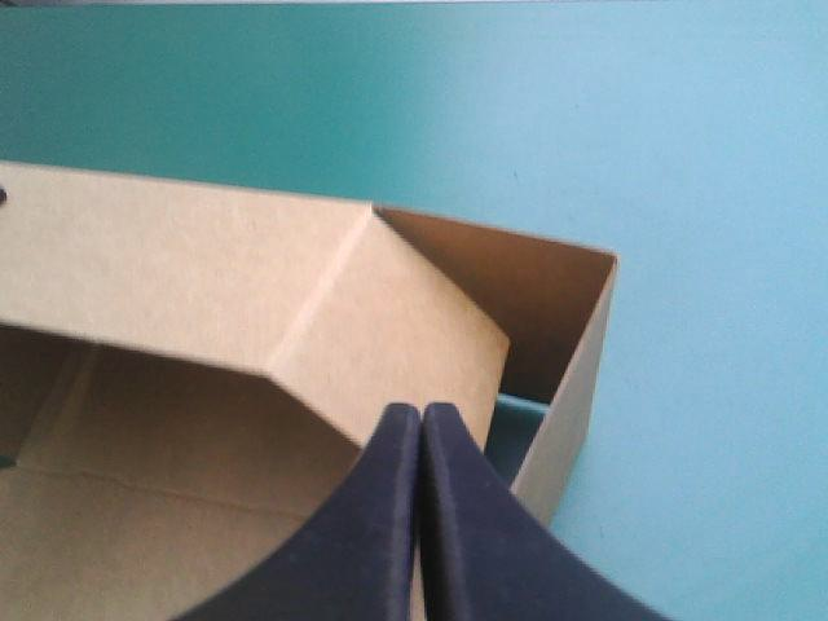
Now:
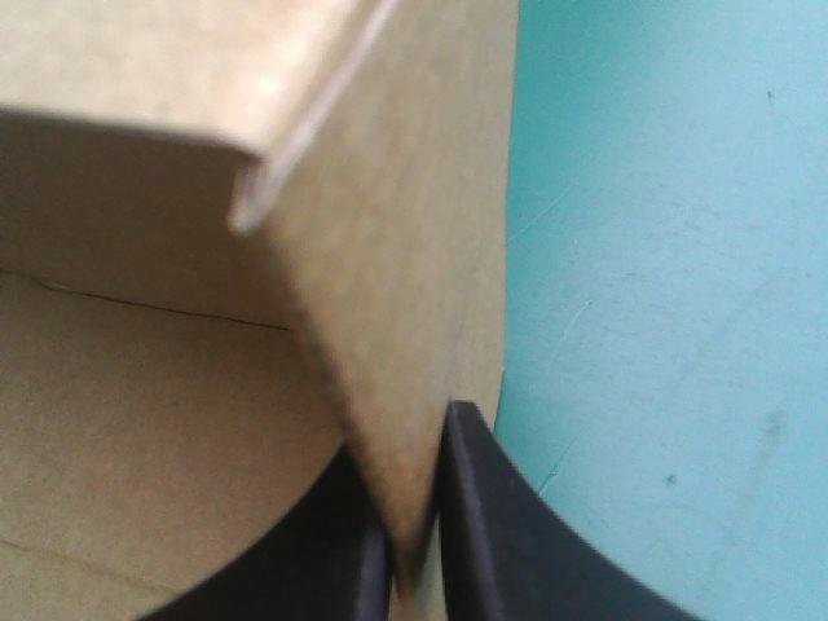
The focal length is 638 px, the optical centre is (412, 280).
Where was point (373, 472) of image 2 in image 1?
on the gripper
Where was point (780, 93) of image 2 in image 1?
[523, 191]
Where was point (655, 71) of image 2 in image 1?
[461, 190]
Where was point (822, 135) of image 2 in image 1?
[546, 208]
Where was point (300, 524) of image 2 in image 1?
on the gripper
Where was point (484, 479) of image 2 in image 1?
on the gripper
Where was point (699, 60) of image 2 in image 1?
[480, 180]
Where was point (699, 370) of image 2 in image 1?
hidden
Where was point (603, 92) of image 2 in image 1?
[438, 206]
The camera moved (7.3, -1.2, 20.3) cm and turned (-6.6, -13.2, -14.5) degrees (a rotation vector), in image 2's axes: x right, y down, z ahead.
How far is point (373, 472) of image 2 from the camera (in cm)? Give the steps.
In image 1: it moves with the camera, so can't triangulate
Depth by eye: about 7.6 cm
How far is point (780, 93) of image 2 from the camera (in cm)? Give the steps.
In image 1: (523, 191)
Lens distortion: small
With the camera's turn undone = (523, 191) rotated by (6.6, 13.2, 14.5) degrees = (718, 159)
Parallax in y = 159 - 93 = 66 px
Pixels from centre = 159 - 280 = -121 px
Depth = (focal length * move down - pixels from centre * move ahead) / parallax = (638 * (-1.2) - (-121) * 20.3) / 66 = (-765.6 - (-2456.3)) / 66 = 1690.7 / 66 = 25.6 cm
